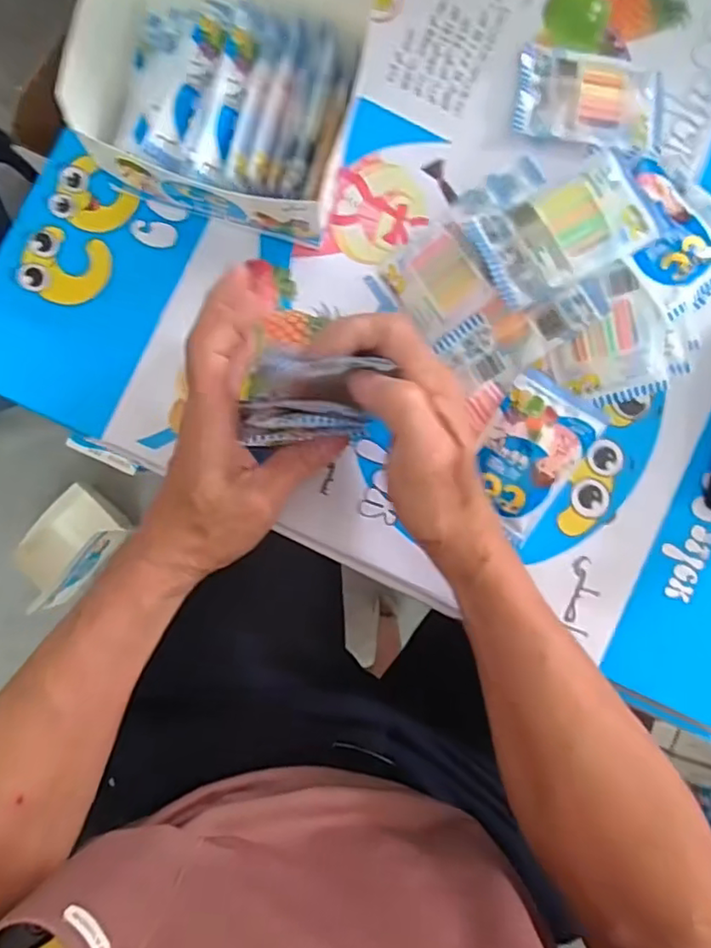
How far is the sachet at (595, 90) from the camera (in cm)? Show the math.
Endpoints: (515, 89), (660, 109)
Real size ~ 9.9 cm
Size in pixels = sqrt((660 - 515)**2 + (109 - 89)**2) = 146 px
Focal length ~ 610 px
Distance = focal length * real size / size in pixels = 610 * 9.9 / 146 = 41.4 cm
